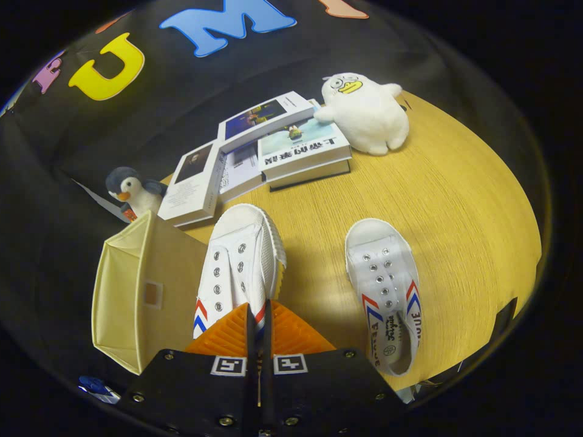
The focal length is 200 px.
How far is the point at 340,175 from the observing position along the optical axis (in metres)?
0.359

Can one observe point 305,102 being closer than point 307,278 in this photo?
No

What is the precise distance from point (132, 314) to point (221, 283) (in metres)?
0.329

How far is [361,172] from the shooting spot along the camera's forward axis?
0.347 meters

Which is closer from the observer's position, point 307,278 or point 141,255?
point 141,255

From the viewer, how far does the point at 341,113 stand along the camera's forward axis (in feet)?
1.007

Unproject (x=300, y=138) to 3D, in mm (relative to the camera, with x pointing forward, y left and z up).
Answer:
(350, -23, 174)

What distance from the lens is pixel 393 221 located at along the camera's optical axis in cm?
28.1

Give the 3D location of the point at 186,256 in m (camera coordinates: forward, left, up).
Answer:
(0.265, 0.156, -0.066)

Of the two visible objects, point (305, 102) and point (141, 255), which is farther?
point (305, 102)

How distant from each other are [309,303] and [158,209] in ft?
1.549

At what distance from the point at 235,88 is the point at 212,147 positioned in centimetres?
26.8

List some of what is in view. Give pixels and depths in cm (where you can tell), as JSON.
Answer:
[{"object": "desk", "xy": [466, 201]}, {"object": "white shoe", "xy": [238, 261], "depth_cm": 14.9}, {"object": "open beige box", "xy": [132, 297]}]

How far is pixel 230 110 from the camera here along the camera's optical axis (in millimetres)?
570

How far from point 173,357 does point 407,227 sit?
315 mm

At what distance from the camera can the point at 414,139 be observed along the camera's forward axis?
13.33 inches

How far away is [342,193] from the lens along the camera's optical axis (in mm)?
338

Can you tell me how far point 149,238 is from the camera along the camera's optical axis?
0.209 meters
